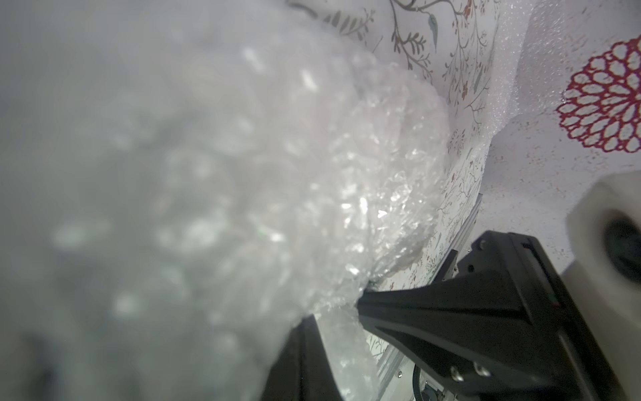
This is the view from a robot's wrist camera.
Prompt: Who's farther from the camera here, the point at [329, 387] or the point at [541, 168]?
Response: The point at [541, 168]

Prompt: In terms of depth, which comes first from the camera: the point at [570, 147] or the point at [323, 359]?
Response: The point at [323, 359]

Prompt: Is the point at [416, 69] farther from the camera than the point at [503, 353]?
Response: Yes

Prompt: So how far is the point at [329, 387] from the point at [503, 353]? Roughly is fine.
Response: Roughly 91mm

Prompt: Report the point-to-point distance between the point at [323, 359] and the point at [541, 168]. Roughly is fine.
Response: Roughly 612mm

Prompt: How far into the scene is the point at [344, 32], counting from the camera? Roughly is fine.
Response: Roughly 90mm

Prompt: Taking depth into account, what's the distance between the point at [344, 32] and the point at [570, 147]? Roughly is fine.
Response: Roughly 568mm

